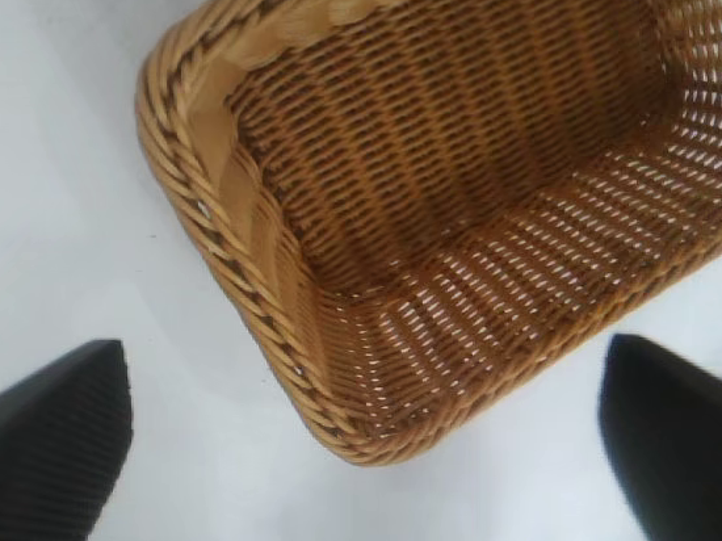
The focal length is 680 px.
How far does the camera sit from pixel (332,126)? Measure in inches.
12.0
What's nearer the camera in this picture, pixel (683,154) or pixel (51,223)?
pixel (51,223)
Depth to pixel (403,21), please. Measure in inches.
11.9
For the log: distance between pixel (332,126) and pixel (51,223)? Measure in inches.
5.0
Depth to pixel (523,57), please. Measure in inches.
12.9
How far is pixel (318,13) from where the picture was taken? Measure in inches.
10.7
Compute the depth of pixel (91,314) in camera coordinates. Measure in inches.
12.3
